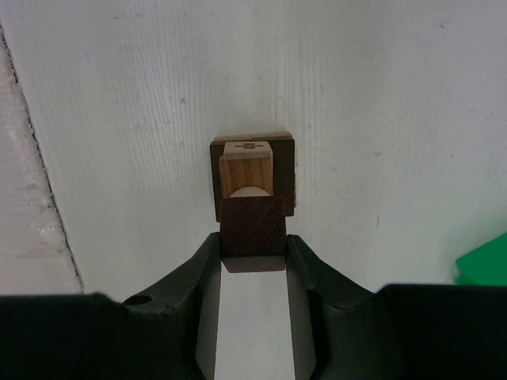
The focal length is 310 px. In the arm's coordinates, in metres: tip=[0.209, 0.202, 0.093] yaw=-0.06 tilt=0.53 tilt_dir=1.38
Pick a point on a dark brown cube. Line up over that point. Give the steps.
Dark brown cube: pixel (253, 225)
Going straight down, the gripper lands at: (256, 232)
Error right in the image ≈ -0.002 m
Error up in the image ≈ 0.007 m
Image right, in the arm's axes = (cos(yaw), sin(yaw)) = (cos(-0.06), sin(-0.06)) = (0.998, -0.060)
Image up, in the arm's axes = (-sin(yaw), cos(yaw)) = (0.060, 0.998)
Move = error right * image right + error up * image up = -0.002 * (0.998, -0.060) + 0.007 * (0.060, 0.998) = (-0.002, 0.007) m
New position = tip + move = (0.209, 0.202) + (-0.002, 0.007) = (0.207, 0.209) m
Length of the move = sqrt((-0.002)^2 + 0.007^2) = 0.007 m
Already lined up (within 0.02 m)? 0.007 < 0.02, so yes
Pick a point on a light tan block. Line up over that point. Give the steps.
Light tan block: pixel (246, 165)
Going straight down, the gripper lands at: (256, 232)
Error right in the image ≈ -0.003 m
Error up in the image ≈ 0.024 m
Image right, in the arm's axes = (cos(yaw), sin(yaw)) = (cos(-0.06), sin(-0.06)) = (0.998, -0.060)
Image up, in the arm's axes = (-sin(yaw), cos(yaw)) = (0.060, 0.998)
Move = error right * image right + error up * image up = -0.003 * (0.998, -0.060) + 0.024 * (0.060, 0.998) = (-0.002, 0.024) m
New position = tip + move = (0.209, 0.202) + (-0.002, 0.024) = (0.207, 0.226) m
Length of the move = sqrt((-0.002)^2 + 0.024^2) = 0.024 m
Already lined up (within 0.02 m)? 0.024 >= 0.02, so no
